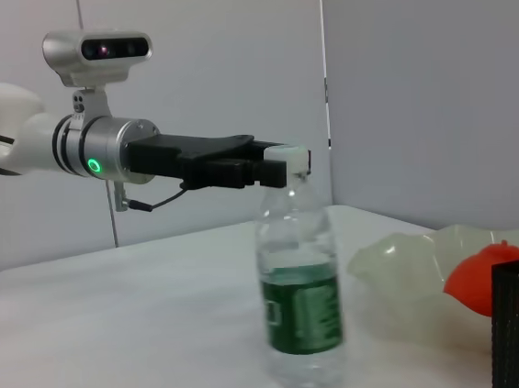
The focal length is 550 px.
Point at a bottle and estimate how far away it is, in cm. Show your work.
Pixel: (295, 248)
Edges: (258, 271), (335, 263)
Size in the image = √((335 − 258)² + (271 − 263)²) = 77 px
True size ≈ 6.2 cm
Distance = focal length × true size / size in the image = 550 × 6.2 / 77 = 44.3 cm
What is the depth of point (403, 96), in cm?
82.9
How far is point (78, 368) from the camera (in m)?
0.500
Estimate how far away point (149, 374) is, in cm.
47.4
